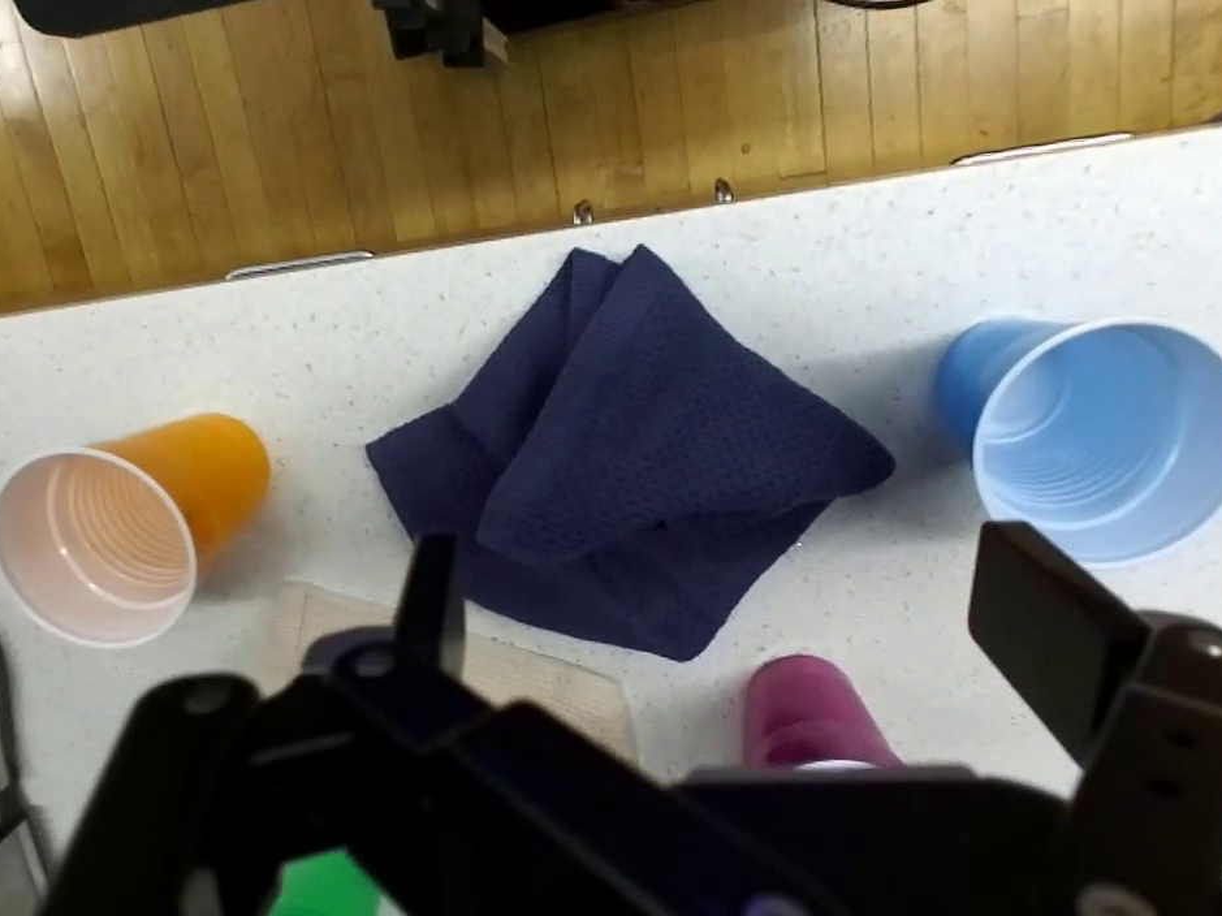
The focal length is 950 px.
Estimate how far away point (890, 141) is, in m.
1.181
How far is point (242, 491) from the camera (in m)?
0.469
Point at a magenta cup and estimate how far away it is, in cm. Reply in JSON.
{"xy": [814, 716], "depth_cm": 44.2}
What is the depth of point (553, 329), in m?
0.451
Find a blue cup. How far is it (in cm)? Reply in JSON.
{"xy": [1110, 441], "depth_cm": 39.8}
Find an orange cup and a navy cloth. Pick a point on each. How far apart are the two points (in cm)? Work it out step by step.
Orange cup: at (130, 526), depth ≈ 46.6 cm
Navy cloth: at (651, 457), depth ≈ 41.8 cm
Difference in the image plane ≈ 25.0 cm
Depth difference = 46.6 - 41.8 = 4.8 cm
Straight-line distance = √(difference in the image plane² + depth difference²) = √(25.0² + 4.8²) = 25.5 cm
